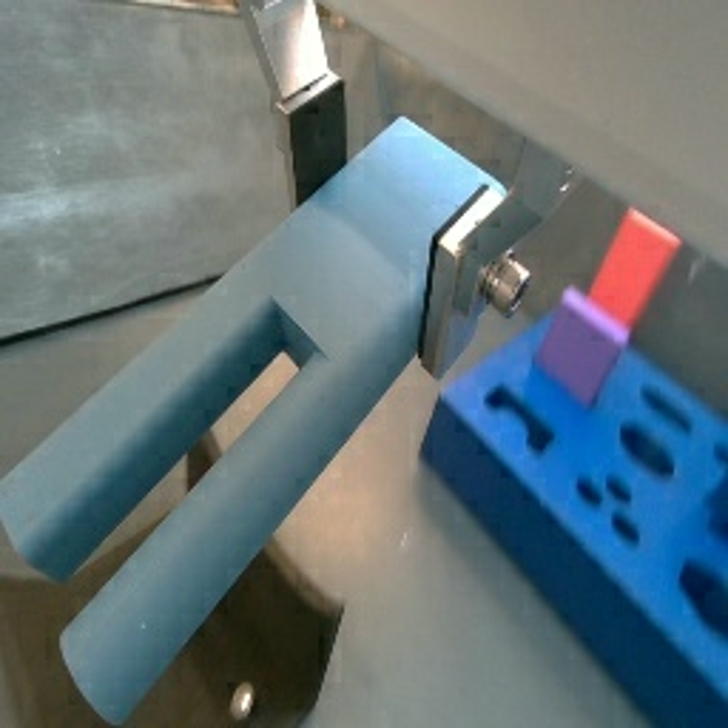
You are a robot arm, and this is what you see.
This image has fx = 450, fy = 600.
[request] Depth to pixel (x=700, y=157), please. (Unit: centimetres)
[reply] 8.2
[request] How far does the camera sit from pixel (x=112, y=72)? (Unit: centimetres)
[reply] 39.1
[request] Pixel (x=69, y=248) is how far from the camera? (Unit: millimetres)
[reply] 355
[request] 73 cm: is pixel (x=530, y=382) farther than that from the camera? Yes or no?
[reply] No
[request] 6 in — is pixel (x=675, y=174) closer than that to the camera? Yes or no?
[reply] Yes
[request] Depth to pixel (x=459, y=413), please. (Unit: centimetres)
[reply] 31.9
